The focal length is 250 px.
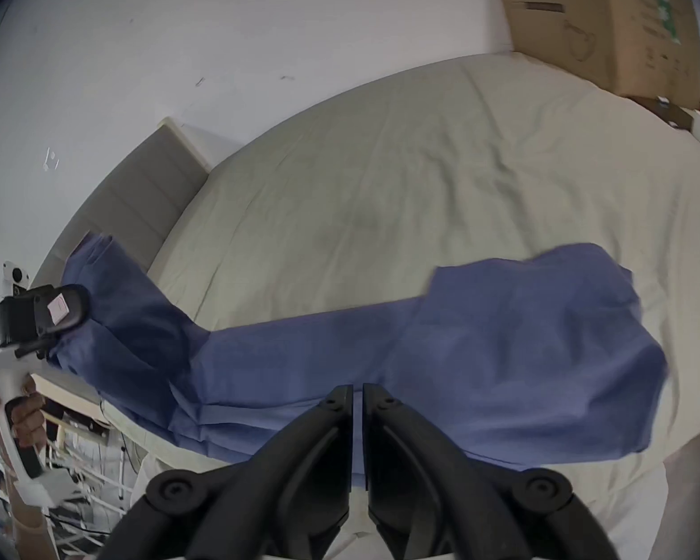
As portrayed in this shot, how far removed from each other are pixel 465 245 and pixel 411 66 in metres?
0.95

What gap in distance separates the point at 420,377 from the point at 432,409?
26mm

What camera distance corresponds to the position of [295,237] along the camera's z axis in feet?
1.18

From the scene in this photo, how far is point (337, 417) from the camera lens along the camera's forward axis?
78 mm

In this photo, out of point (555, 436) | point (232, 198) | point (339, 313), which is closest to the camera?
point (555, 436)

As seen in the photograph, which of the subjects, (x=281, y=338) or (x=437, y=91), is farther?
(x=437, y=91)

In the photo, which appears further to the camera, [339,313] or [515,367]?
[339,313]

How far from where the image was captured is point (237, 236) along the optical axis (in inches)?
17.82

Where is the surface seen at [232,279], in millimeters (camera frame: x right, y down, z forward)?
(-187, -1, 377)

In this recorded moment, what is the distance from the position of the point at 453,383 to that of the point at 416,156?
0.32 metres

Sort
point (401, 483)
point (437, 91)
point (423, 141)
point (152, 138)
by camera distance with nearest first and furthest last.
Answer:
1. point (401, 483)
2. point (423, 141)
3. point (437, 91)
4. point (152, 138)

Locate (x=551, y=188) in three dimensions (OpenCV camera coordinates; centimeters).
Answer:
(22.7, -10.4, 21.5)

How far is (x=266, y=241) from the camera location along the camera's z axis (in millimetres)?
393

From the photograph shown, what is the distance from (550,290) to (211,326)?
412 millimetres

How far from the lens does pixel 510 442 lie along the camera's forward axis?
124 millimetres

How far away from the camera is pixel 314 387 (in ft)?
0.70

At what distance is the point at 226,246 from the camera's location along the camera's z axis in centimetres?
45.1

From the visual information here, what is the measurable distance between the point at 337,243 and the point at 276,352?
0.486 ft

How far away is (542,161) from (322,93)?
0.93m

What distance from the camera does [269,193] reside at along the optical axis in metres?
0.50

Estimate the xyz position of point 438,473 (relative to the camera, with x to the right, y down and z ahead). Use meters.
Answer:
(0.022, 0.048, 0.048)

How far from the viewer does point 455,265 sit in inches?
8.78

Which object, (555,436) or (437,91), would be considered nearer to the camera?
(555,436)
